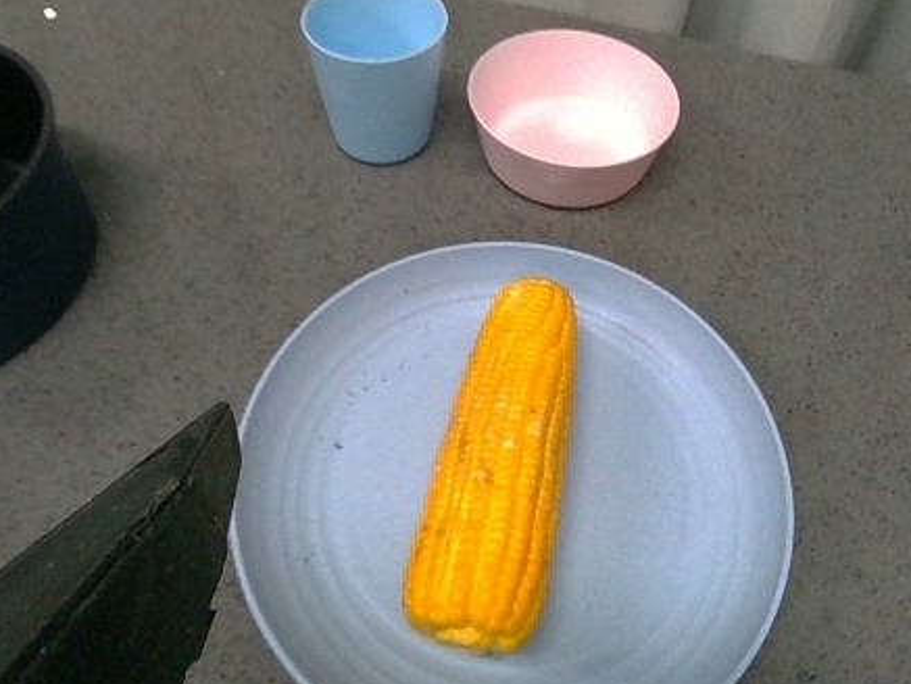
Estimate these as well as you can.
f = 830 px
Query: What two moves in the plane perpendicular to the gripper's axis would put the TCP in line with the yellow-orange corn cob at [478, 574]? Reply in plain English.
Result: You'd move 1.4 cm left and 17.1 cm down.
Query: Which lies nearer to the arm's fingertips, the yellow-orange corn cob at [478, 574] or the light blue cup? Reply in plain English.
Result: Should be the yellow-orange corn cob.
